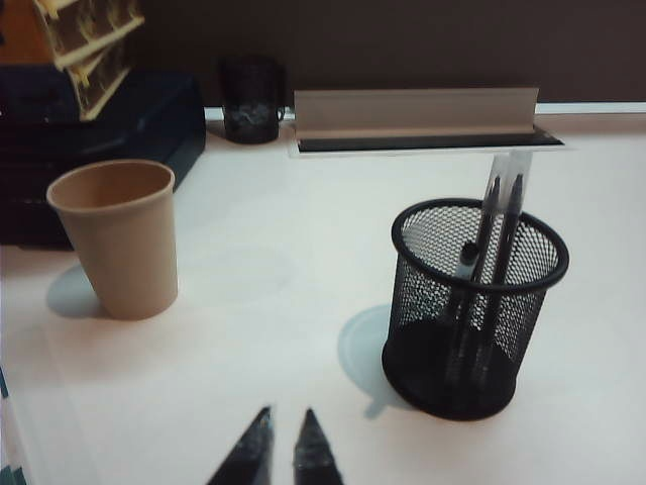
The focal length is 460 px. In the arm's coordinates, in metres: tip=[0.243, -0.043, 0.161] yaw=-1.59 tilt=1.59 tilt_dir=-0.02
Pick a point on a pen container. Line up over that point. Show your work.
Pen container: at (474, 304)
Spot straight below the gripper: below the image
Offset right in the image ≈ 0.076 m
Offset up in the image ≈ 0.114 m
Image right, in the arm's axes = (cos(yaw), sin(yaw)) = (cos(-1.59), sin(-1.59)) = (-0.019, -1.000)
Image up, in the arm's axes = (-sin(yaw), cos(yaw)) = (1.000, -0.019)
Move = offset right * image right + offset up * image up = 0.076 * (-0.019, -1.000) + 0.114 * (1.000, -0.019) = (0.113, -0.078) m
Goal = tip + move = (0.243, -0.043) + (0.113, -0.078) = (0.356, -0.121) m
Distance to move = sqrt(0.113^2 + (-0.078)^2) = 0.137 m
Lined up already (within 0.02 m)? 0.137 >= 0.02, so no
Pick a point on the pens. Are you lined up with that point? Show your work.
Pens: at (512, 203)
Spot straight below the gripper: below the image
Offset right in the image ≈ 0.112 m
Offset up in the image ≈ 0.178 m
Image right, in the arm's axes = (cos(yaw), sin(yaw)) = (cos(-1.59), sin(-1.59)) = (-0.019, -1.000)
Image up, in the arm's axes = (-sin(yaw), cos(yaw)) = (1.000, -0.019)
Move = offset right * image right + offset up * image up = 0.112 * (-0.019, -1.000) + 0.178 * (1.000, -0.019) = (0.176, -0.115) m
Goal = tip + move = (0.243, -0.043) + (0.176, -0.115) = (0.419, -0.158) m
Distance to move = sqrt(0.176^2 + (-0.115)^2) = 0.210 m
Lined up (within 0.02 m)? 0.210 >= 0.02, so no
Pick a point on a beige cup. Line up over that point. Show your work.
Beige cup: at (116, 244)
Spot straight below the gripper: below the image
Offset right in the image ≈ -0.127 m
Offset up in the image ≈ 0.186 m
Image right, in the arm's axes = (cos(yaw), sin(yaw)) = (cos(-1.59), sin(-1.59)) = (-0.019, -1.000)
Image up, in the arm's axes = (-sin(yaw), cos(yaw)) = (1.000, -0.019)
Move = offset right * image right + offset up * image up = -0.127 * (-0.019, -1.000) + 0.186 * (1.000, -0.019) = (0.188, 0.123) m
Goal = tip + move = (0.243, -0.043) + (0.188, 0.123) = (0.431, 0.080) m
Distance to move = sqrt(0.188^2 + 0.123^2) = 0.225 m
Lined up already (within 0.02 m)? 0.225 >= 0.02, so no
